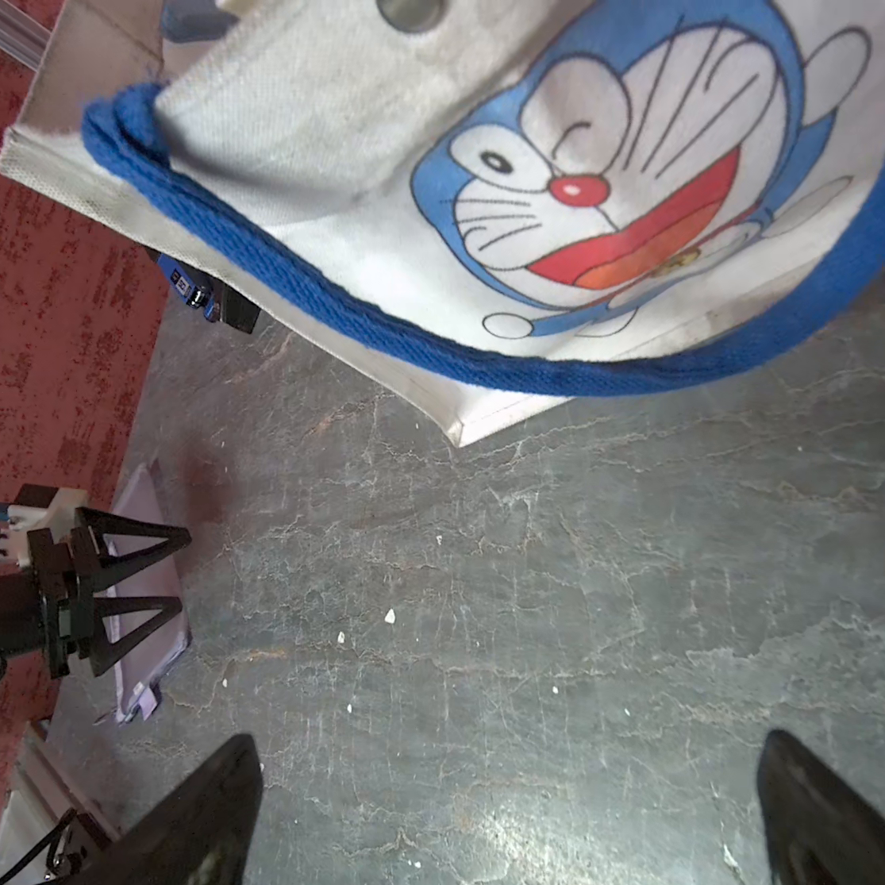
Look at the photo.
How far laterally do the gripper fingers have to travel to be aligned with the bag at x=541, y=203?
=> right: 1.2 centimeters
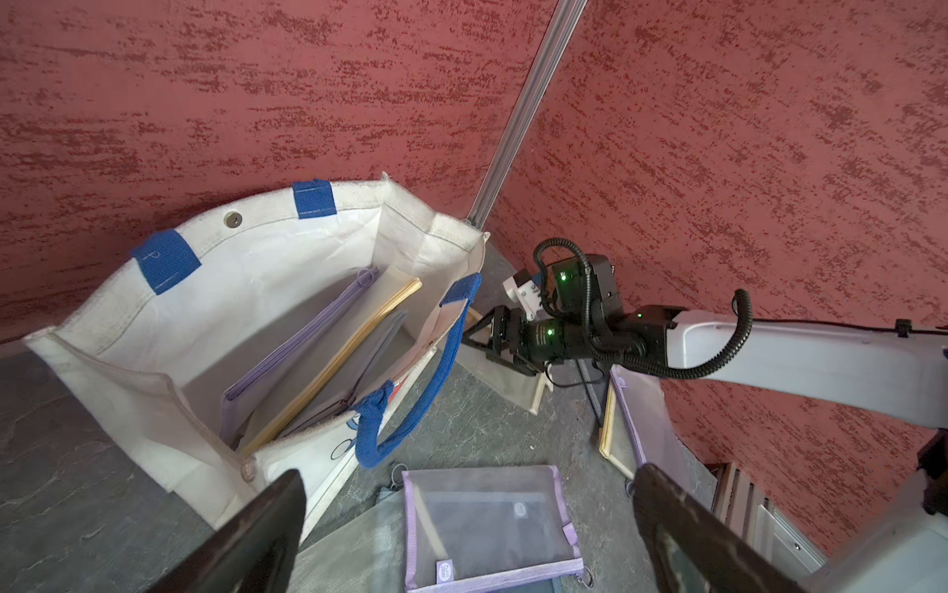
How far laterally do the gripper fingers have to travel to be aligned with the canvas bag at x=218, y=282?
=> left: 22.9 centimeters
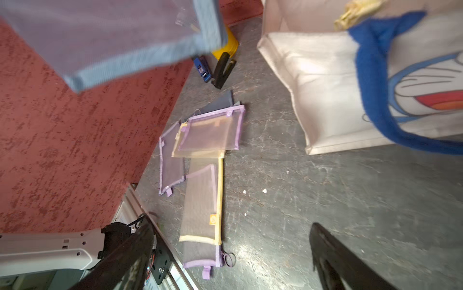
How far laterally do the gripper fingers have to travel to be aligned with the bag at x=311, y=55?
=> right: 7.1 centimeters
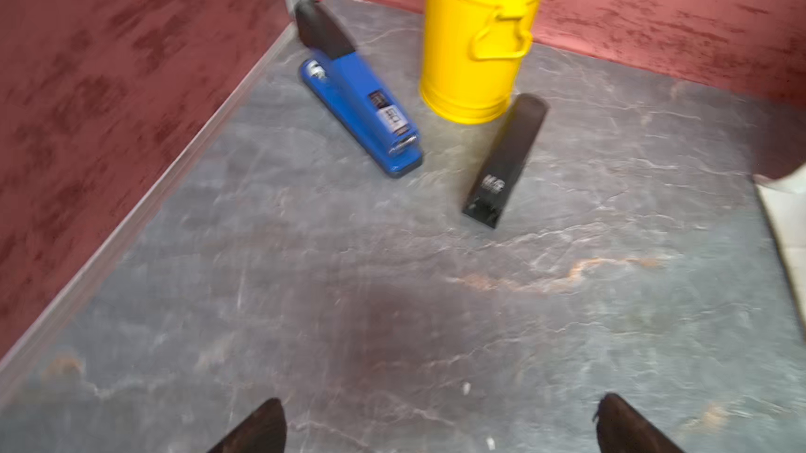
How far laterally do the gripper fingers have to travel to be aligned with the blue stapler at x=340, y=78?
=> left: 7.8 centimeters
